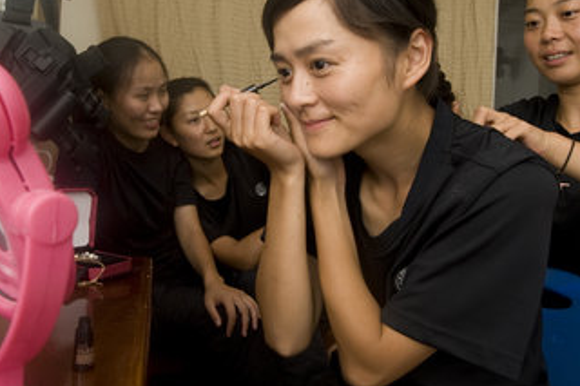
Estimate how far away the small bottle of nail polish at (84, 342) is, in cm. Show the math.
Edges: (85, 315), (83, 370)
Physical span ~ 6.1 cm
Span in pixels = sqrt((85 - 83)**2 + (370 - 315)**2) = 55 px
Focal length ~ 540 px
Distance = focal length * physical span / span in pixels = 540 * 6.1 / 55 = 59.9 cm
